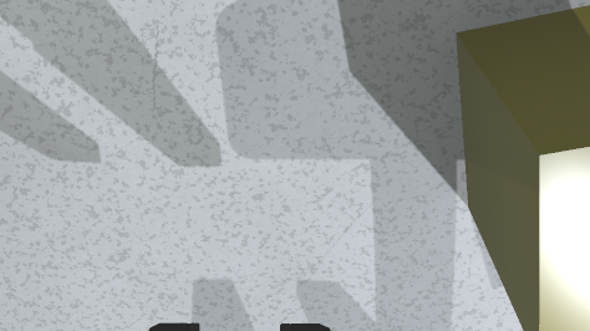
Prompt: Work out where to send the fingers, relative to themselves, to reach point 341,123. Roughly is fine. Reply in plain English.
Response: The TCP reaches point 341,123 after a tool-frame translation of 20 mm to the right, 29 mm up and 27 mm forward.

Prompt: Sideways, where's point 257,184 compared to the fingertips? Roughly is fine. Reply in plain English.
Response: Taken left-right from the claw, point 257,184 is located 4 mm to the right.

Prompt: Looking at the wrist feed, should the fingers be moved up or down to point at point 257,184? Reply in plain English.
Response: In image space, the end effector points at point 257,184 after moving up.

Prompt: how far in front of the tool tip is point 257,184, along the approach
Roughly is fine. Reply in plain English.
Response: Moving straight along its axis, the tool tip reaches the level of point 257,184 after 27 mm.

